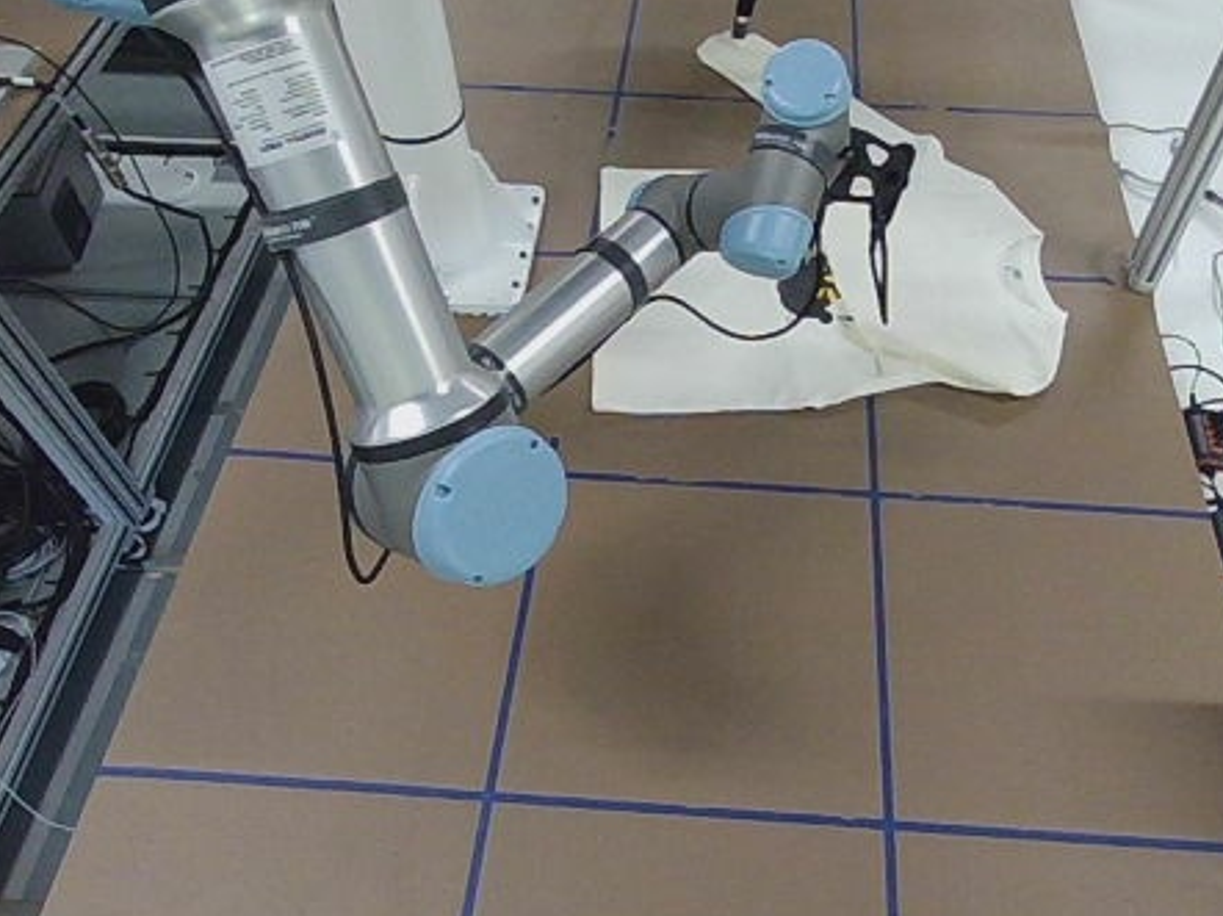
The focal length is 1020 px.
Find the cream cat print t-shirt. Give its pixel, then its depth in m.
(972, 300), 1.436 m
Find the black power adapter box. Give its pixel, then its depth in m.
(45, 231), 2.426 m
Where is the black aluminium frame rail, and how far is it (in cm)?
(197, 297), 244.5 cm
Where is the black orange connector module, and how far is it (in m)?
(1213, 435), 1.379 m
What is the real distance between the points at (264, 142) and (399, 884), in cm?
68.1
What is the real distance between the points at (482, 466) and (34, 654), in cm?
161.7
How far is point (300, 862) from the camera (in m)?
0.984
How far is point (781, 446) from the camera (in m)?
1.280
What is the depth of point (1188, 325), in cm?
155.4
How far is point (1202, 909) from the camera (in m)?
0.962
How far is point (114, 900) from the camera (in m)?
0.965
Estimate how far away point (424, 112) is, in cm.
124.6
